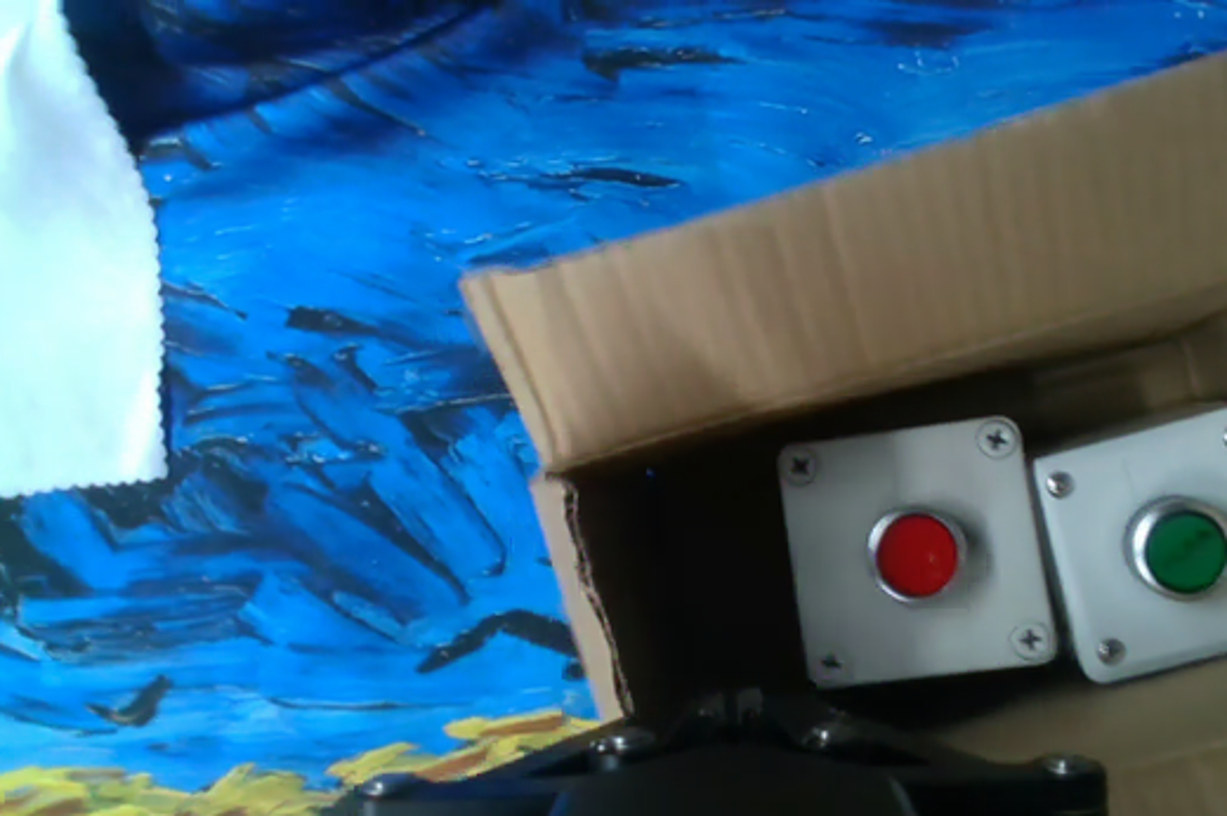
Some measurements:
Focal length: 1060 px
Horizontal move in the image needed to bring the green button seen at (x=1190, y=543) to the white cloth seen at (x=71, y=248): left.
The white cloth seen at (x=71, y=248), as compared with the box seen at (x=1067, y=274), is found further to the left in the image.
the depth move for the white cloth seen at (x=71, y=248) to reach the red button seen at (x=916, y=553), relative to the camera, is closer
the depth move for the white cloth seen at (x=71, y=248) to reach the box seen at (x=1067, y=274), relative to the camera, is closer
Moving the red button seen at (x=916, y=553) over to the white cloth seen at (x=71, y=248) requires a horizontal shift in the frame to the left.
The way the box seen at (x=1067, y=274) must go, vertically in the frame, to land at the green button seen at (x=1190, y=543) is down.
The red button seen at (x=916, y=553) is the target; the vertical direction the box seen at (x=1067, y=274) needs to travel in the image is down.
